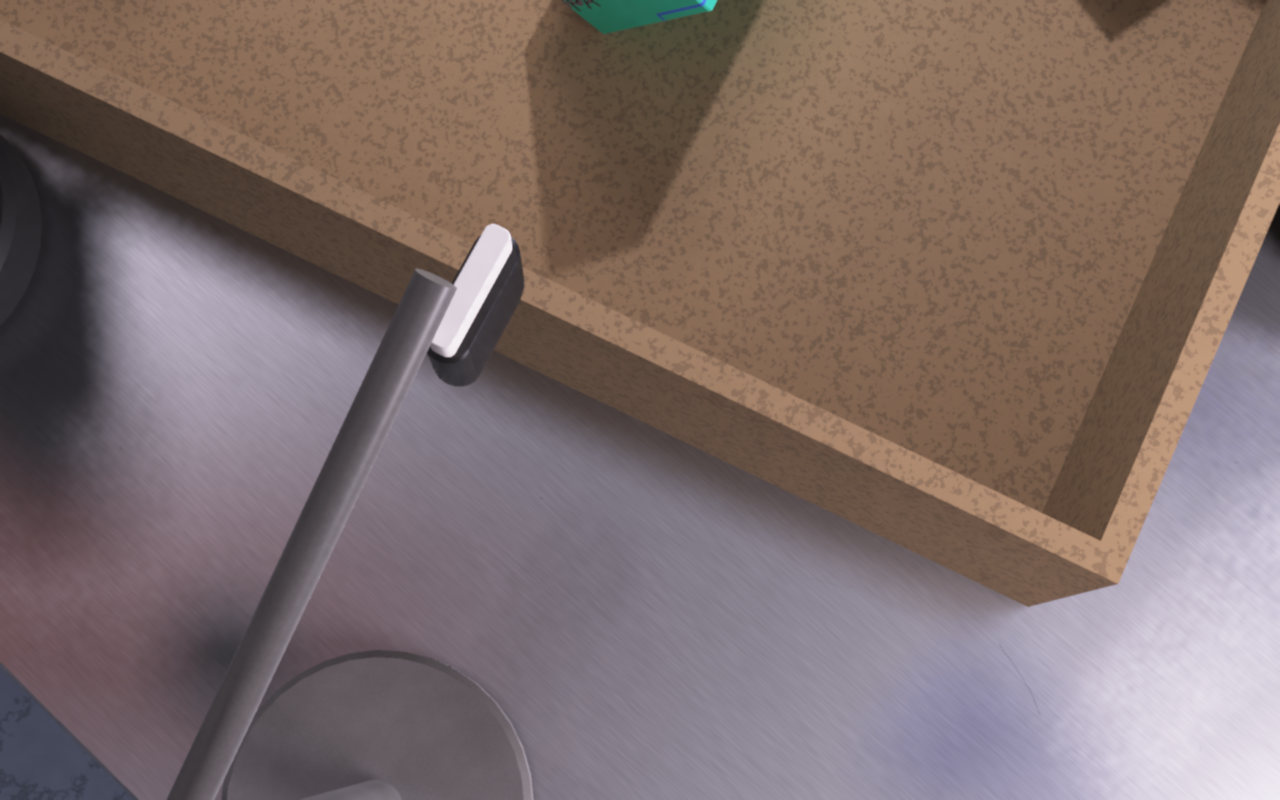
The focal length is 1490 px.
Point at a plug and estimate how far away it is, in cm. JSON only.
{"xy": [478, 307], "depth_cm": 31.6}
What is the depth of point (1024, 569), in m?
0.556
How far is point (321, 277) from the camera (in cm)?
65.2
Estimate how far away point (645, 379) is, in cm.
55.4
